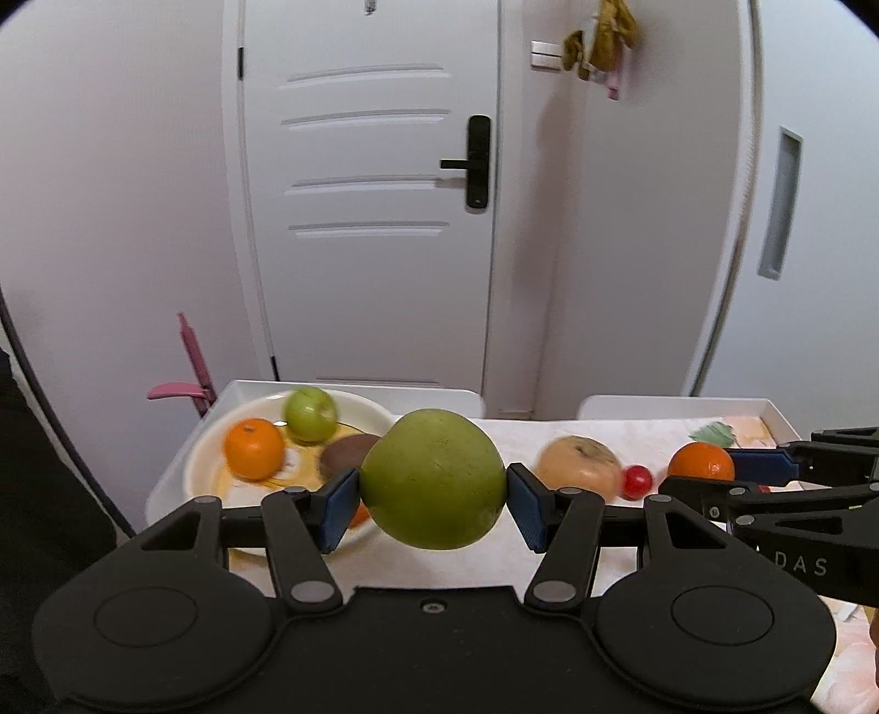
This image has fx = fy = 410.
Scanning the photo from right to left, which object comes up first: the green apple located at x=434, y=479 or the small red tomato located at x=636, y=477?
The small red tomato

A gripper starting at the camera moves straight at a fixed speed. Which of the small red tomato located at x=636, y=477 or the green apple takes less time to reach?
The green apple

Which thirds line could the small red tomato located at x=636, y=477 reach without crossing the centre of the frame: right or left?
Right

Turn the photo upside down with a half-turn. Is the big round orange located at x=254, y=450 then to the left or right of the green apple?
Right

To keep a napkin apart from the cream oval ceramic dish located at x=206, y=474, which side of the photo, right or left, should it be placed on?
Right

